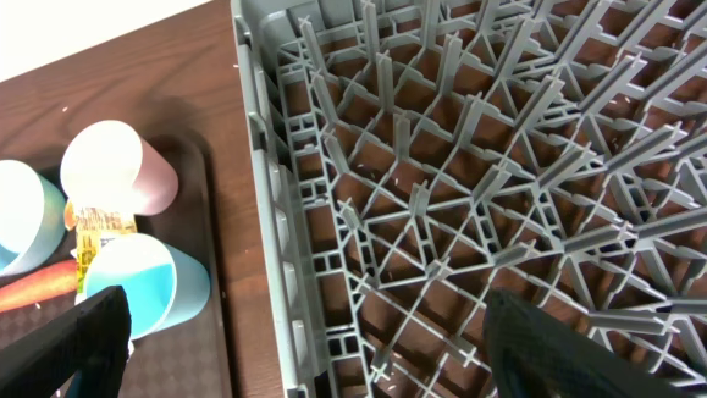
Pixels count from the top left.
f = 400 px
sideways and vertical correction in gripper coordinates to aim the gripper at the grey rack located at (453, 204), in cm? right by 11.6 cm; down by 8.7 cm
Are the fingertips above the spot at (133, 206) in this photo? no
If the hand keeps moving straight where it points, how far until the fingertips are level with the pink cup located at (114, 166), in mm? 267 mm
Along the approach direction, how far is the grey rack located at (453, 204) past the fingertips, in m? 0.218 m
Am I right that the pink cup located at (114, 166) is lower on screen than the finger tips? no
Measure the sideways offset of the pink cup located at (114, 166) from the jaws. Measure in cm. left by 18.7 cm
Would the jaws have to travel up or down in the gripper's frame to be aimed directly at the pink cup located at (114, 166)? down
